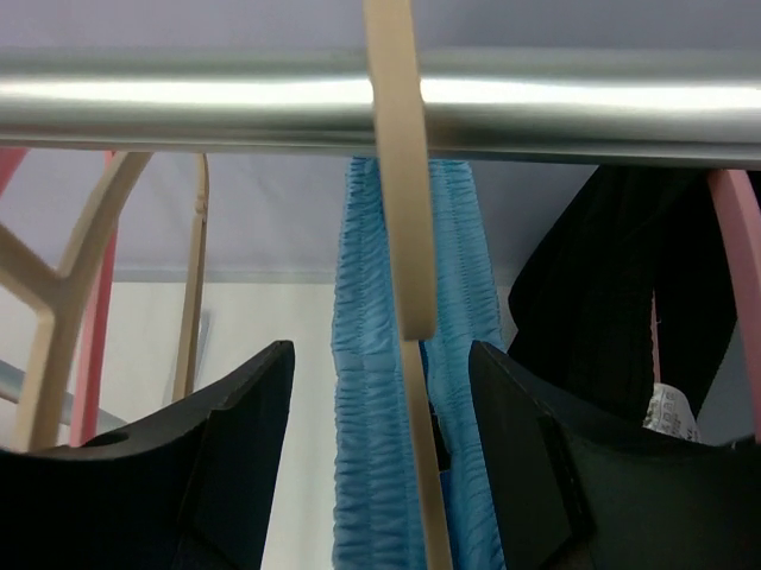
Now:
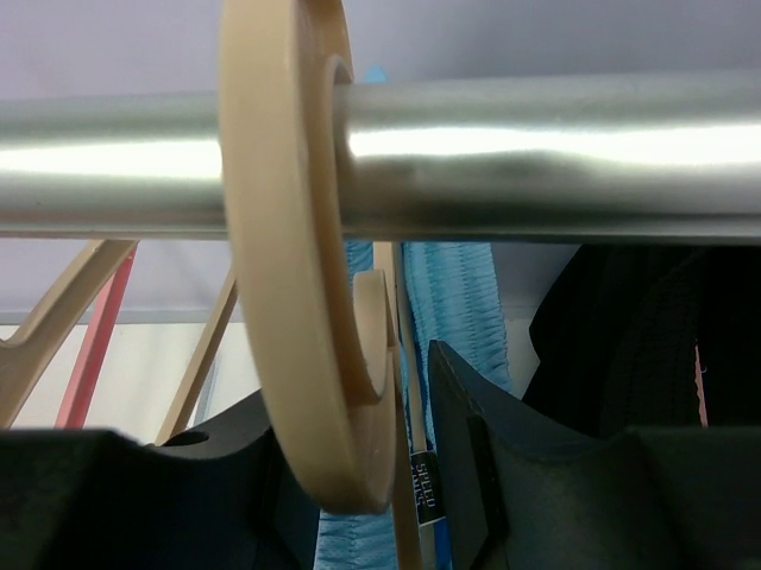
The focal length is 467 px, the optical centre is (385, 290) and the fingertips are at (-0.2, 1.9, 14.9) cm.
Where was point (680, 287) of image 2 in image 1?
[644, 244]
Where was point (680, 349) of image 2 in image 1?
[637, 309]
